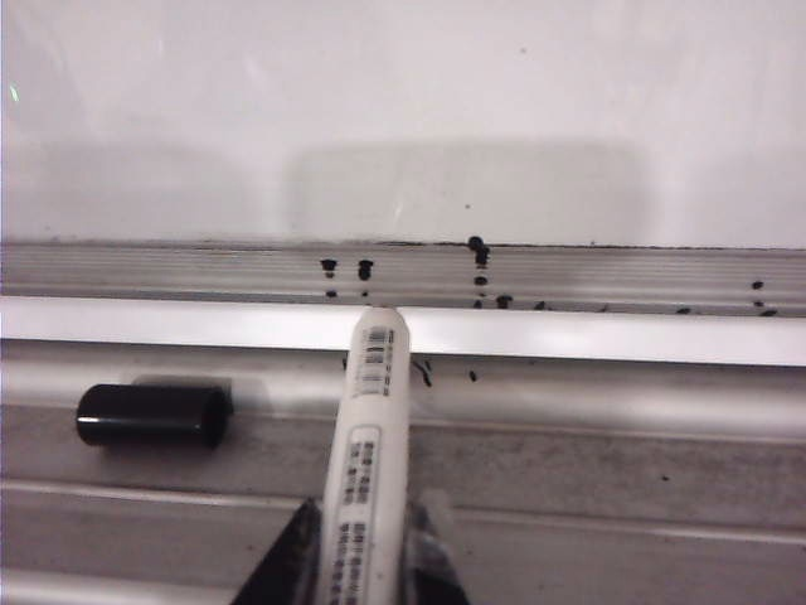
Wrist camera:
**Question:** Judging by the image, how wide do you think the loose black cap is?
**Answer:** about 13 mm

**Question:** Using depth, how far is the whiteboard tray at column 605, row 333 from the marker at column 363, row 468?
**Answer:** about 73 mm

**Question:** Which is farther away in this picture, the whiteboard tray or the marker?
**Answer:** the whiteboard tray

